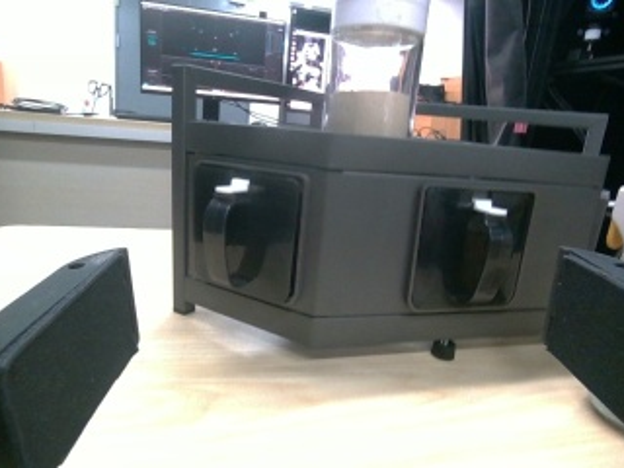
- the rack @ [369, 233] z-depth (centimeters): 19.7
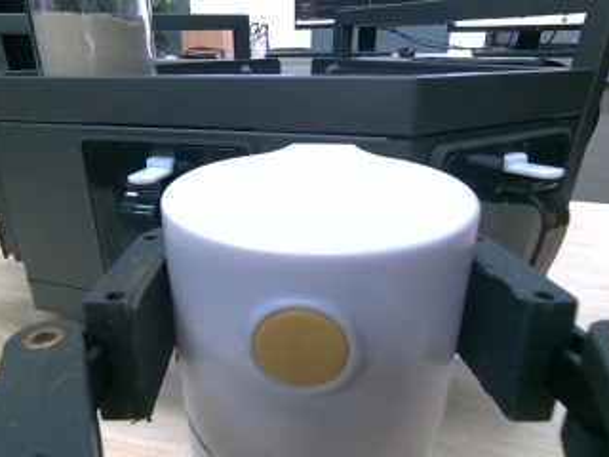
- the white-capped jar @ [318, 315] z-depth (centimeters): 6.4
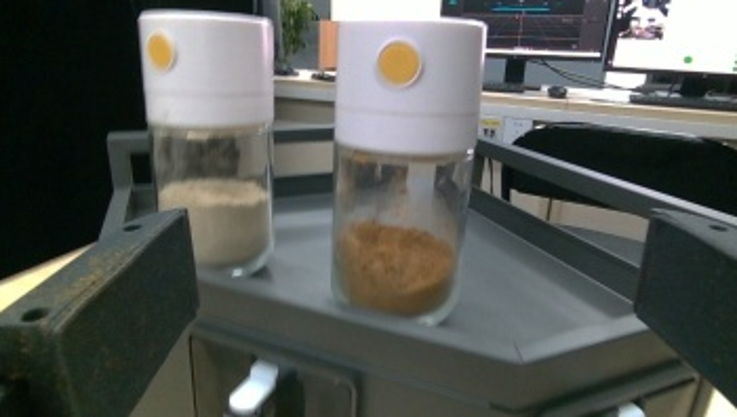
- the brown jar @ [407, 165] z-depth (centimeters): 18.2
